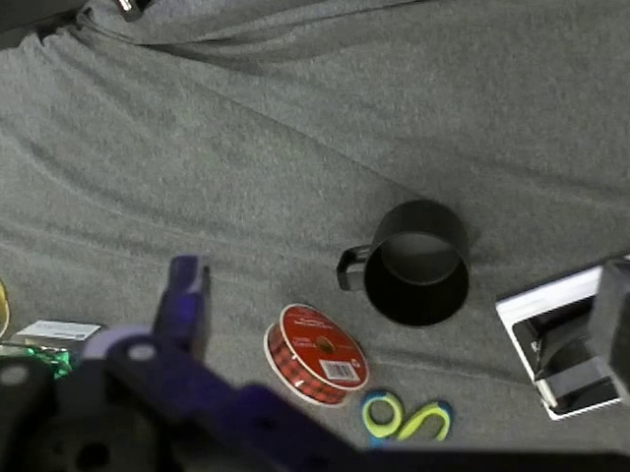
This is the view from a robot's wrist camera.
1. depth from camera for the spot at pixel (533,47)
Report lengths in metres.
0.593 m
2. What is the direct line distance between the spot at pixel (561,193) and the spot at pixel (197,302), in metres?
0.547 m
3. what depth is the spot at pixel (197,302) at
Report lengths in metres.
0.134 m
